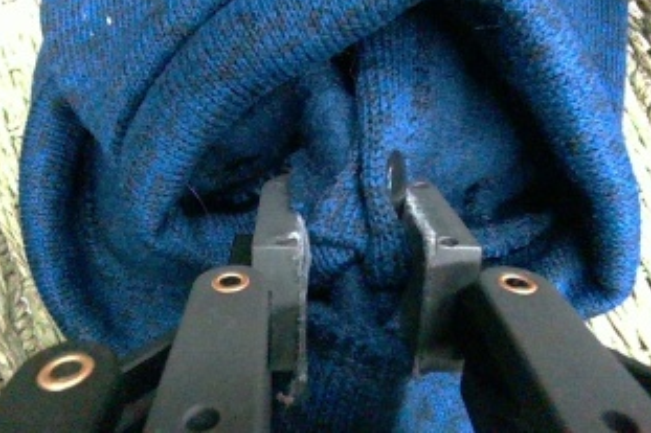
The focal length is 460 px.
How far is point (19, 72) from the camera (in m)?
0.170
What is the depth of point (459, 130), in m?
0.095
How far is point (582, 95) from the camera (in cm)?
8.0
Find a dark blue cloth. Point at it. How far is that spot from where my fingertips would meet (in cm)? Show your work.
Where the fingertips would meet: pixel (344, 212), depth: about 11.4 cm
Dark blue cloth: pixel (258, 53), depth: about 7.4 cm
Ahead = object depth - fingertip depth = 7.4 - 11.4 = -4.0 cm
Right of the fingertips: about -1.7 cm
Down from the fingertips: about -2.9 cm
Total distance = sqrt(ahead^2 + right^2 + down^2) = sqrt((-4.0)^2 + (-1.7)^2 + (-2.9)^2) = 5.2 cm
